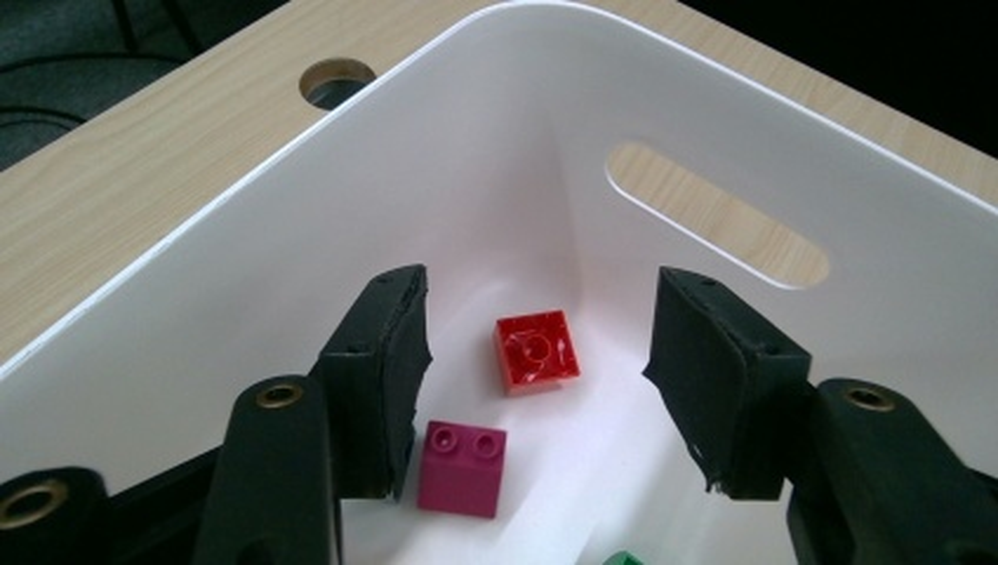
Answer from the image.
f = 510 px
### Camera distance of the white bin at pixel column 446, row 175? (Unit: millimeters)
179 millimetres.

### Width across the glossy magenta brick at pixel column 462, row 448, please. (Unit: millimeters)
31 millimetres.

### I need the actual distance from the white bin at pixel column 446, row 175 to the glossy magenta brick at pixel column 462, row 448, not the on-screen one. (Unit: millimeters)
104 millimetres.

